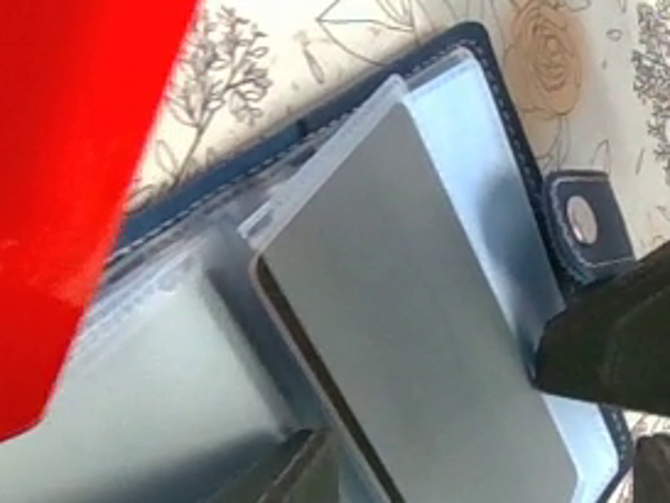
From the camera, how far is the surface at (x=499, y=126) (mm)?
approx. 208 mm

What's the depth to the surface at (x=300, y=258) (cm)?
approx. 15.3 cm

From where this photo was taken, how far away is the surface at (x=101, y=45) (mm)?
approx. 72 mm

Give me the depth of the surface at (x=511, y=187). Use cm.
approx. 20.7 cm

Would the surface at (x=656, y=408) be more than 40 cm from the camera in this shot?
no

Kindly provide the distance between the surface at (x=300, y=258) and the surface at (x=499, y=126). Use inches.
approx. 2.8 in

